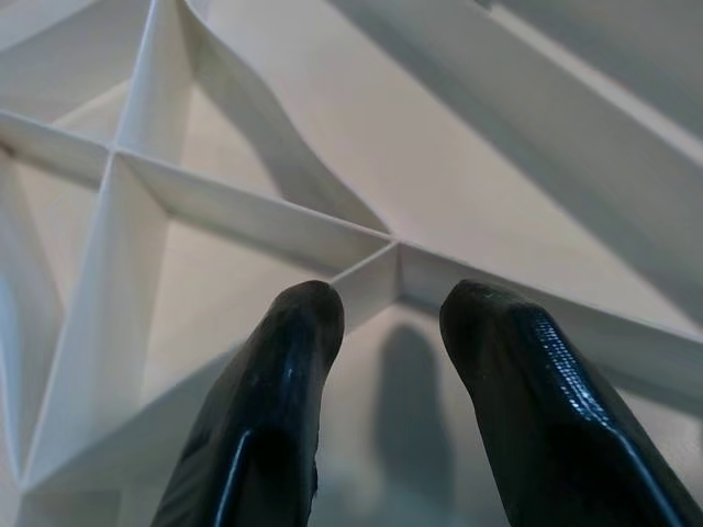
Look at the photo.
The surface at [394, 463] and the surface at [569, 361] differ in depth, and the closer of them is the surface at [569, 361].
Measured point to point, the surface at [274, 369] and the surface at [434, 462] are 5.6 centimetres apart.
The surface at [147, 191] sits 15.0 centimetres from the camera.
